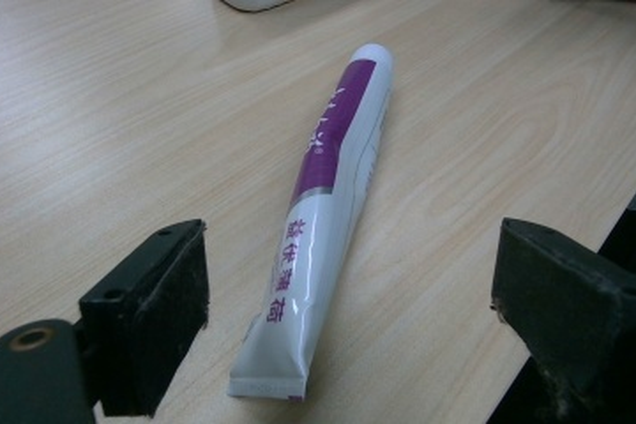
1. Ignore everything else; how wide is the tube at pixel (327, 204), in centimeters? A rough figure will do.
3 centimetres.
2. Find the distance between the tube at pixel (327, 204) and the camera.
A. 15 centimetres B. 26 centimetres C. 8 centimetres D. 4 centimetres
A
